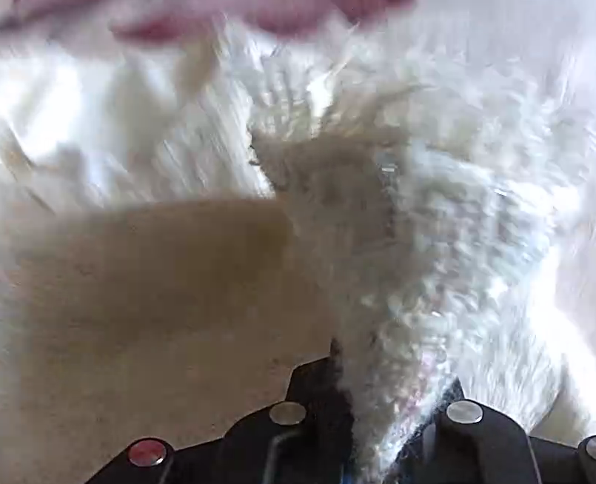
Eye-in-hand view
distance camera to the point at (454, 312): 8cm
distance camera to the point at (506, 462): 6cm
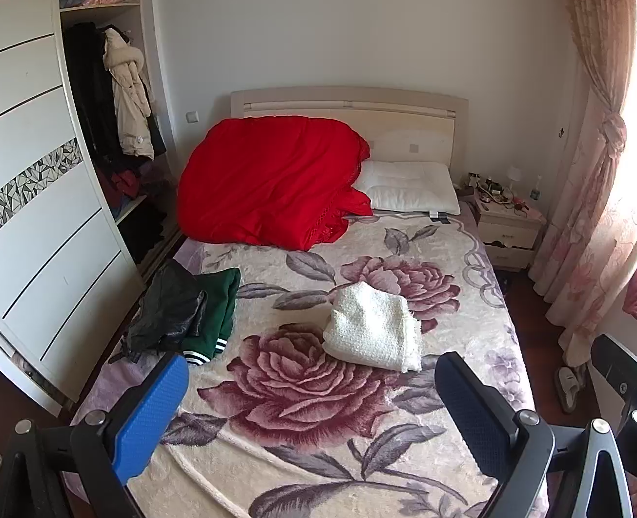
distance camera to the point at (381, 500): 51cm
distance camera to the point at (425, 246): 126cm
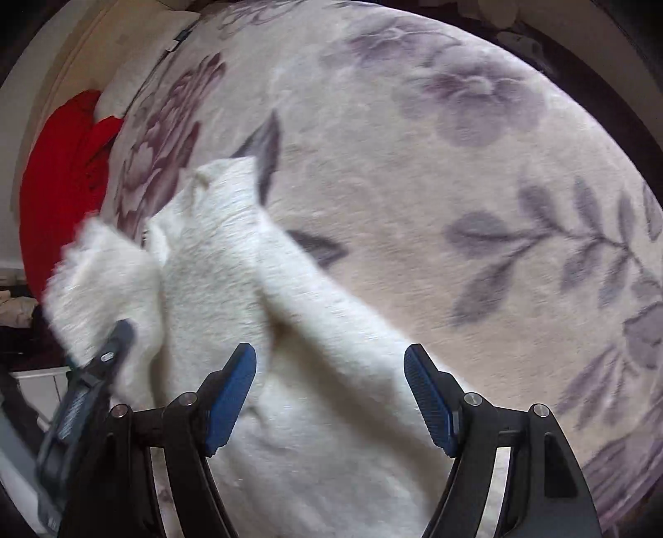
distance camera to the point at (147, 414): 6cm
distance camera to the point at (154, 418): 6cm
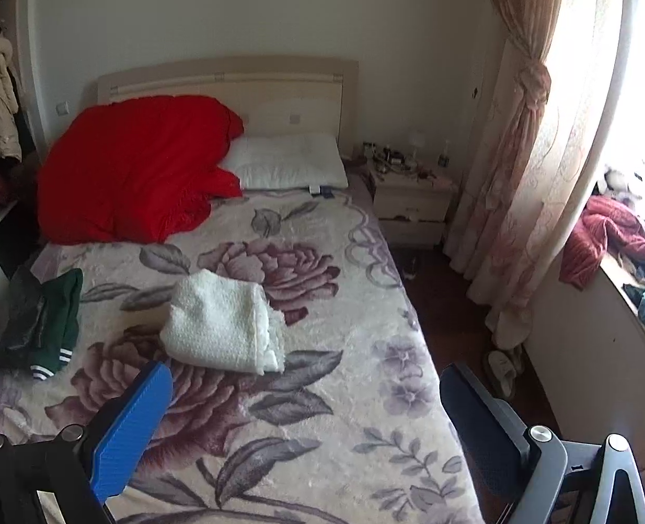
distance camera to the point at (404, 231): 176cm
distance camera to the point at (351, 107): 155cm
